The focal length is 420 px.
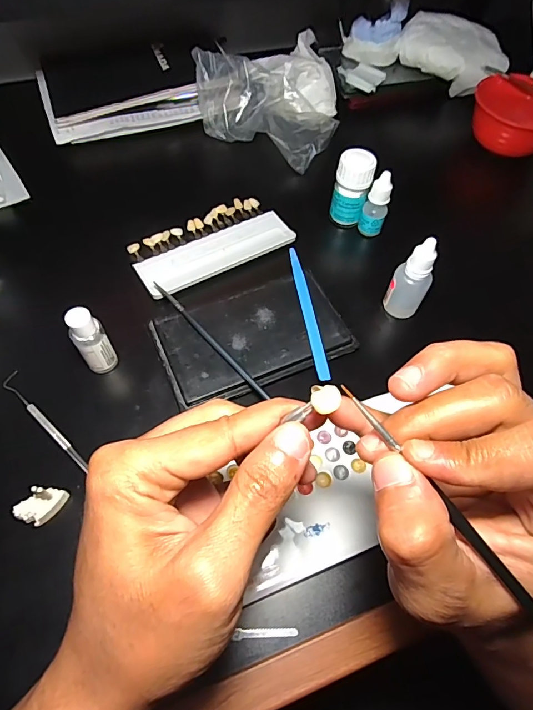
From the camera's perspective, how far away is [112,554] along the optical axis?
0.456 feet

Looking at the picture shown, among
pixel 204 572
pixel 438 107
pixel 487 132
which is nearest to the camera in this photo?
pixel 204 572

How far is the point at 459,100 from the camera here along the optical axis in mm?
555

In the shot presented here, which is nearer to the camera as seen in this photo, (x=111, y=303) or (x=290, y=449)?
(x=290, y=449)

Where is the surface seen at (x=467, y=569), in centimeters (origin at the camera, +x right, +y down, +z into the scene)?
(6.9, 7.4, 13.9)

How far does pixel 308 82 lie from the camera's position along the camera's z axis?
1.600 ft

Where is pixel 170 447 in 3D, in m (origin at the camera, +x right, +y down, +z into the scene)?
(-0.036, 0.035, 0.157)

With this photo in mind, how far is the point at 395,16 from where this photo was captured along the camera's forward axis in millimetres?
509

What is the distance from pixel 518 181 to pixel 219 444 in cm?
59.7

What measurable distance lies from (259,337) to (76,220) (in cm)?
31.6

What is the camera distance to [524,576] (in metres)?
0.14

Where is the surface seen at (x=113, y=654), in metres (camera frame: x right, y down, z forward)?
(-0.050, 0.098, 0.134)

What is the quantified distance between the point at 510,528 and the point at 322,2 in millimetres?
668

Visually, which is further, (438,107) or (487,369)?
(438,107)

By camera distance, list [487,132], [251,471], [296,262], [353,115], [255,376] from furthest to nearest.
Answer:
[353,115] > [487,132] > [296,262] > [255,376] > [251,471]

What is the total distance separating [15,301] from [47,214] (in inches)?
4.19

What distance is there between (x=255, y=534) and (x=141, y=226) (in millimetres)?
491

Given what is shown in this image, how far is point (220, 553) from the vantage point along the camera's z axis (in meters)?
0.13

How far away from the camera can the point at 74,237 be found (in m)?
0.51

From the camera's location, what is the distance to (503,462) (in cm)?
12.9

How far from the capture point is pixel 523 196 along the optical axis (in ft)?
1.86

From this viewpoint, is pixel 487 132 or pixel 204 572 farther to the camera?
pixel 487 132

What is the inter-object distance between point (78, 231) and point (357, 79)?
1.271 ft
